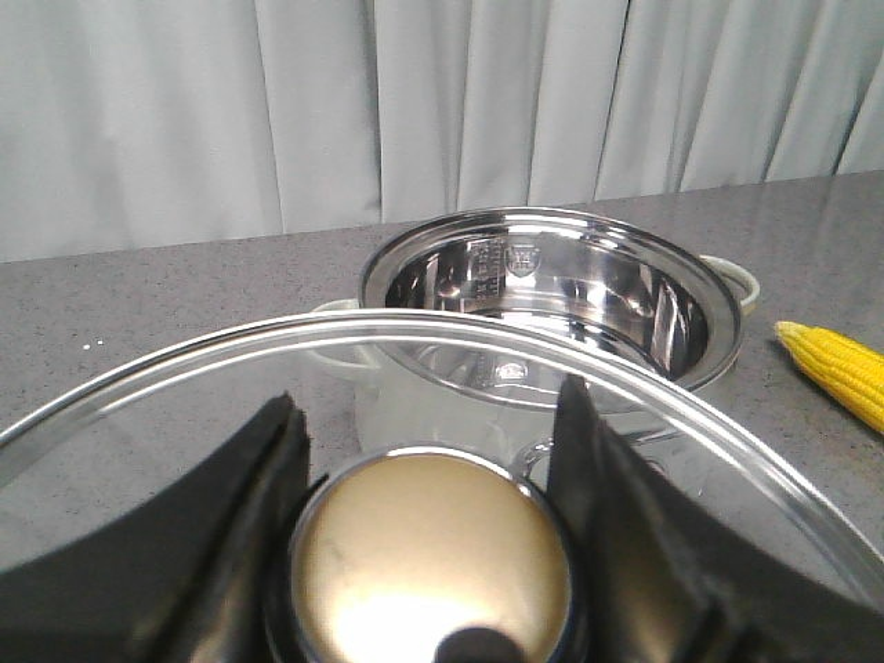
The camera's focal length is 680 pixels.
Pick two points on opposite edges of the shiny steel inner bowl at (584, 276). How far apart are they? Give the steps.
Real span ≈ 23.1 cm
Opposite edges: (394, 239), (740, 326)
Apparent span = √((740 − 394)² + (326 − 239)²) = 357 px
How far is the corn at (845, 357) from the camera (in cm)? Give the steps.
Real span ≈ 4.4 cm
Opposite edges: (822, 386), (858, 342)
Apparent span = √((858 − 822)² + (386 − 342)²) = 57 px
Distance from the camera = focal length × real span ÷ apparent span = 680 × 4.4 ÷ 57 = 52.5 cm
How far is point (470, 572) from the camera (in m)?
0.09
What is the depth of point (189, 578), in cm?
6.9
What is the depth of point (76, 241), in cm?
72.5
